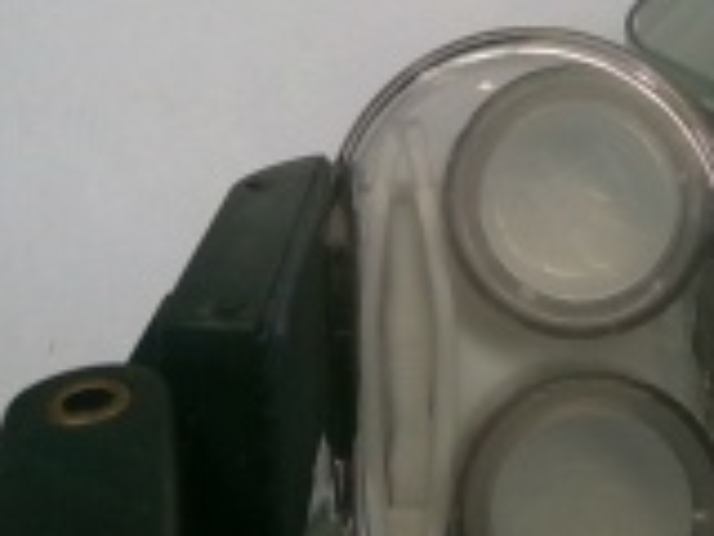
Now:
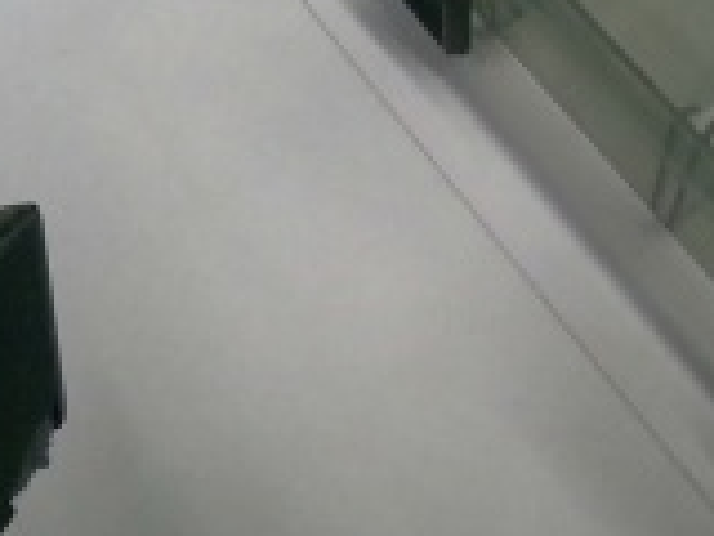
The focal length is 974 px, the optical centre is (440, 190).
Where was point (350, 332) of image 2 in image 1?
out of view
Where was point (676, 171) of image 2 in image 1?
out of view
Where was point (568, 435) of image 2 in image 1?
out of view
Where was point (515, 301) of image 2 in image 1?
out of view
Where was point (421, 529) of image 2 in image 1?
out of view
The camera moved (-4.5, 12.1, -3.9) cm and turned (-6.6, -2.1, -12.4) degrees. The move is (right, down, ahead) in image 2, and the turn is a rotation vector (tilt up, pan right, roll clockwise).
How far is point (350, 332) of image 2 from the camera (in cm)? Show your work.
Same point in image 1: out of view, so can't triangulate
Estimated depth ≈ 16.6 cm
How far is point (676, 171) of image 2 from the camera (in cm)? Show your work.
Same point in image 1: out of view, so can't triangulate
Estimated depth ≈ 14.0 cm
